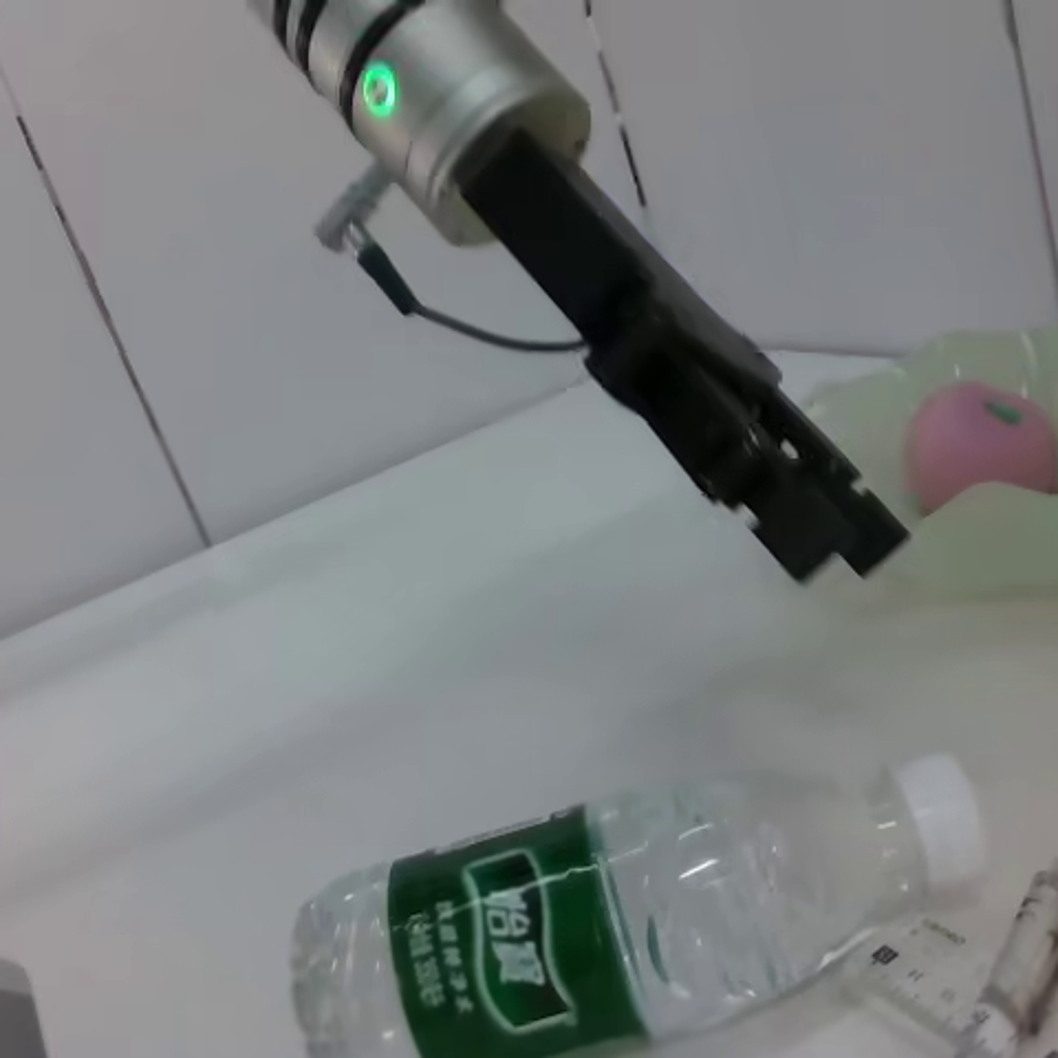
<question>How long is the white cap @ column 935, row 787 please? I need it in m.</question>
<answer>0.032 metres.</answer>
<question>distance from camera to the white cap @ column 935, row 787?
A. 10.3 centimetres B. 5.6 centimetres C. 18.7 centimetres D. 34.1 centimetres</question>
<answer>D</answer>
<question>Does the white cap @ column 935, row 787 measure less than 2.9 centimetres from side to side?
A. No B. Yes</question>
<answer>B</answer>
